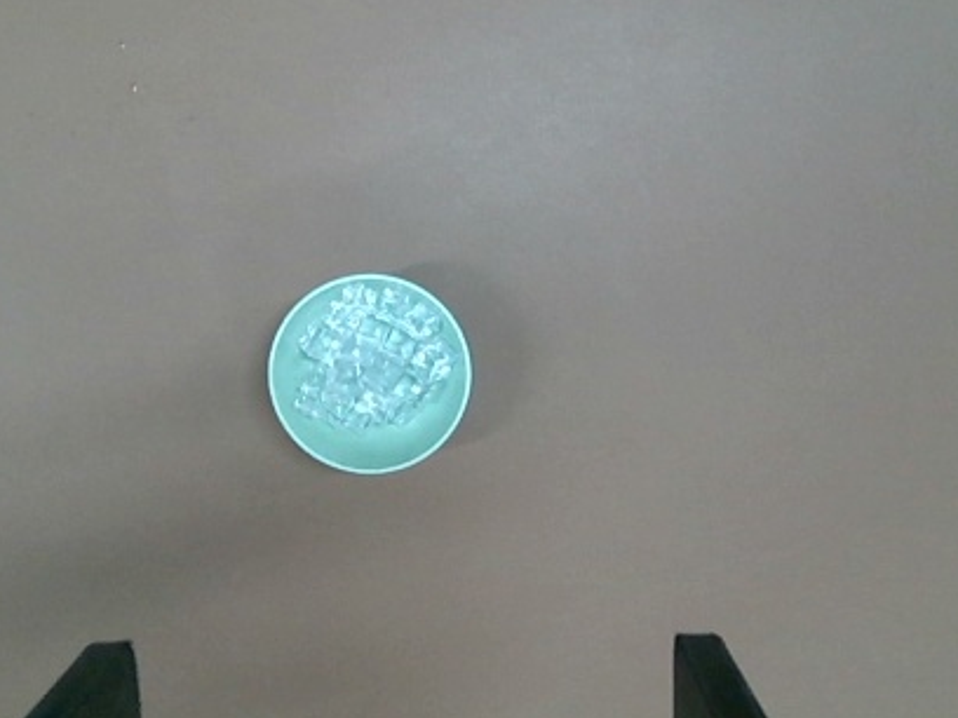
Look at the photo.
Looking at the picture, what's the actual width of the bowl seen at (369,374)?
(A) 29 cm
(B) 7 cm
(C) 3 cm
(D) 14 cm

D

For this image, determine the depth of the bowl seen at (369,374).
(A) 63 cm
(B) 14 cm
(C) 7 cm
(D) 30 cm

A

